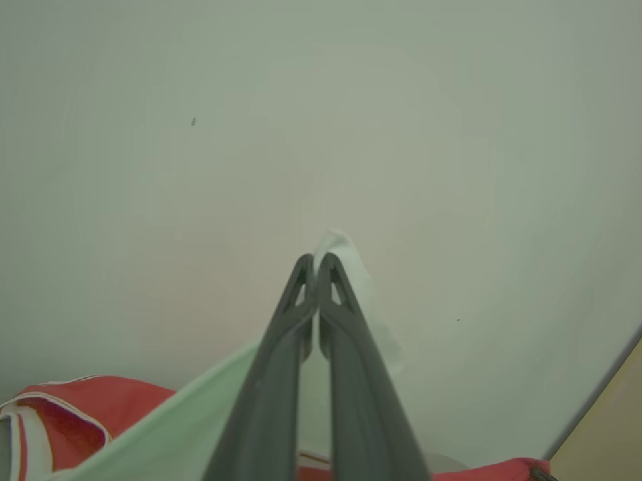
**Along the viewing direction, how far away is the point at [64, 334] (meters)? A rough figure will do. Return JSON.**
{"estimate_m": 0.33}

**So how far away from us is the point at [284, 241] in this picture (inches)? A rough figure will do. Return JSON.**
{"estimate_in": 17}

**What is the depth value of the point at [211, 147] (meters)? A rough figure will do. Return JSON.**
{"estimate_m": 0.36}

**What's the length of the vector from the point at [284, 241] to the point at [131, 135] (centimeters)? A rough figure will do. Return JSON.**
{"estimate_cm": 21}

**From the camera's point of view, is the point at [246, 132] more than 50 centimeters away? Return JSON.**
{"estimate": false}

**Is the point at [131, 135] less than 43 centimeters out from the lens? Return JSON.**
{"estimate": true}

